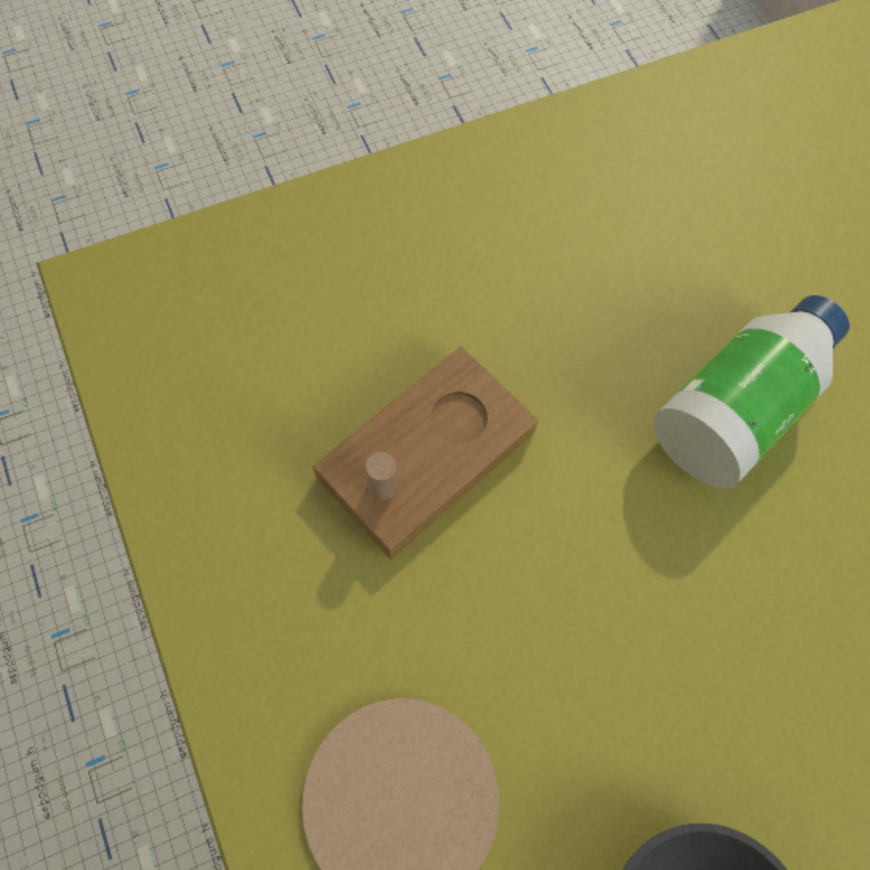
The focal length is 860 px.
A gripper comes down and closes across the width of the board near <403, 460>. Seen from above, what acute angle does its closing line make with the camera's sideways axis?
about 44°
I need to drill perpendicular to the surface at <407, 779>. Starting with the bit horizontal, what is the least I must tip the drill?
about 90°
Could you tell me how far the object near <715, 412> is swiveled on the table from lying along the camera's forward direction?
about 42°
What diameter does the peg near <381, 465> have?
about 1.4 cm
